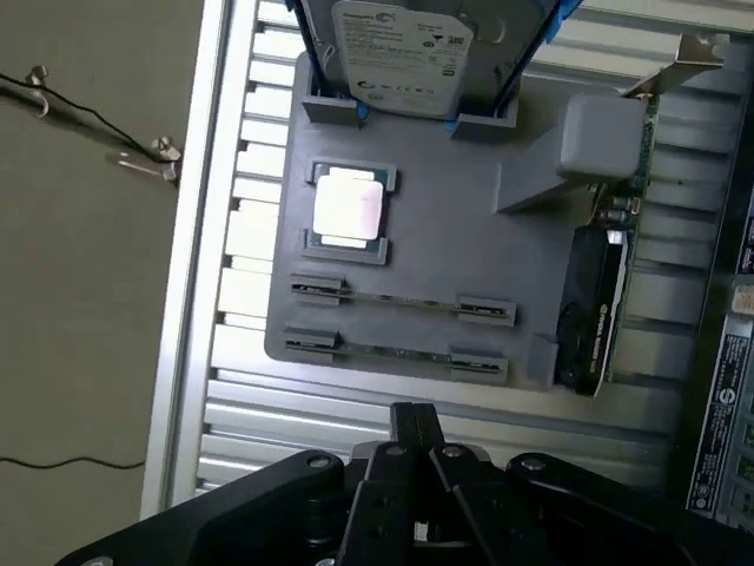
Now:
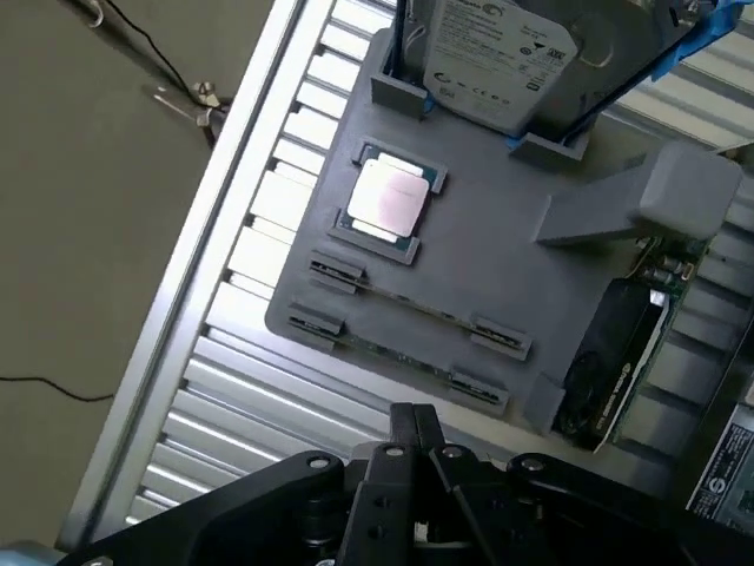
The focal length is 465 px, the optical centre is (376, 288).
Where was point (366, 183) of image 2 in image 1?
[325, 199]
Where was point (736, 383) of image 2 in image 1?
[720, 296]
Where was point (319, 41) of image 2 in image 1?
[249, 79]
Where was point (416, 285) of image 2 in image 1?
[396, 282]
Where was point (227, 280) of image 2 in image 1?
[221, 321]
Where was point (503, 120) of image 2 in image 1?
[434, 108]
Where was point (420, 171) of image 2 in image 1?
[371, 175]
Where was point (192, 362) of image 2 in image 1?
[209, 406]
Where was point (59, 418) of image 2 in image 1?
[108, 490]
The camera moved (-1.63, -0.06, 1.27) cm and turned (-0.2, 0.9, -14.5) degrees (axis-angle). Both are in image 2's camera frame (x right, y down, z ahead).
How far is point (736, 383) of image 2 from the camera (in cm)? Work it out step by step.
In image 1: (720, 296)
Lens distortion: small
With the camera's turn undone = (720, 296) rotated by (0.2, -0.9, 14.5) degrees = (696, 378)
Shift in x = 696 - 736 = -40 px
Pixels from centre = 696 - 376 = 320 px
Depth = (focal length * move right - pixels from centre * move ahead) / shift = (465 * (-1.63) - 320 * 1.27) / (-40) = (-757.95 - 406.4) / (-40) = -1164.35 / (-40) = 29.1 cm
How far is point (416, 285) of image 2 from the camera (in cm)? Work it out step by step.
In image 1: (396, 282)
Lens distortion: small
With the camera's turn undone = (396, 282) rotated by (0.2, -0.9, 14.5) degrees = (390, 285)
Shift in x = 390 - 416 = -26 px
Pixels from centre = 390 - 376 = 14 px
Depth = (focal length * move right - pixels from centre * move ahead) / shift = (465 * (-1.63) - 14 * 1.27) / (-26) = (-757.95 - 17.78) / (-26) = -775.73 / (-26) = 29.8 cm
